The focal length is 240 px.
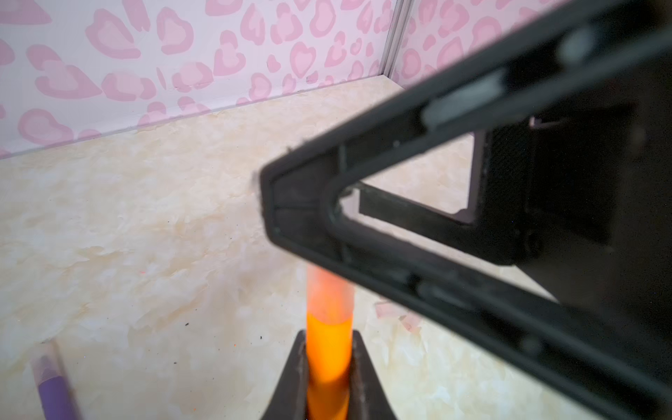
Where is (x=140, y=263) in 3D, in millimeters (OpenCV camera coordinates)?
(-229, 61, 289)

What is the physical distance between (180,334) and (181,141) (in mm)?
316

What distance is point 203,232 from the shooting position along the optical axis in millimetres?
324

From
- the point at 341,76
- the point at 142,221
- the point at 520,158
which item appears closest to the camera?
the point at 520,158

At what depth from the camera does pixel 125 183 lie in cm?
35.6

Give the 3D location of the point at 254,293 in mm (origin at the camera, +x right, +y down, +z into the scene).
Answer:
(-88, 95, 284)

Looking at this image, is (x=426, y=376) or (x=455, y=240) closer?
(x=455, y=240)

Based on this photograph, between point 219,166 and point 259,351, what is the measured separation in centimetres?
28.2

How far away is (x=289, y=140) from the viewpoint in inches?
18.35

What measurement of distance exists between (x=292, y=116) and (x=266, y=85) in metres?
0.119

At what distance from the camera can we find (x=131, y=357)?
0.763 feet

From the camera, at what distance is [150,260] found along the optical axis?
29.2 cm

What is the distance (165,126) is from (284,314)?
0.403 meters

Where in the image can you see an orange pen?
(329,324)

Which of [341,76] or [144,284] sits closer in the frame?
[144,284]

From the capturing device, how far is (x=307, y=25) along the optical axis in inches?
20.85

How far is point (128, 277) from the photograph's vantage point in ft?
0.909

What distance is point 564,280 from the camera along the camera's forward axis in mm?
66
